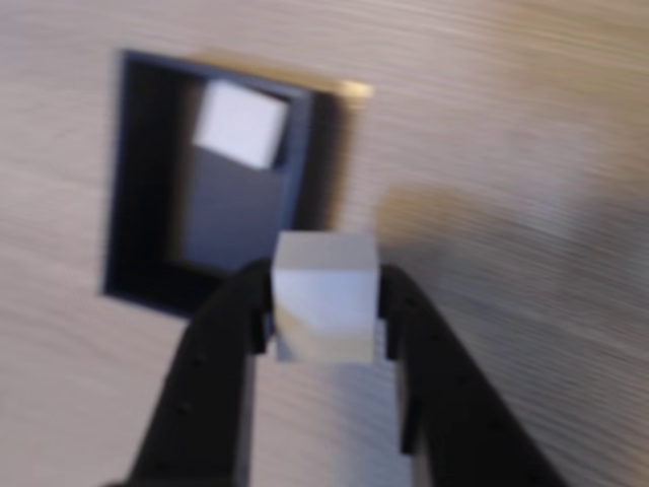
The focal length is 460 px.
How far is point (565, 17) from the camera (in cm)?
12.5
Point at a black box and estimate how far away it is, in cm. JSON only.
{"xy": [152, 183], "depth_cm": 15.5}
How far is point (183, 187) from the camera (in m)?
0.165
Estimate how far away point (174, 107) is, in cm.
15.6
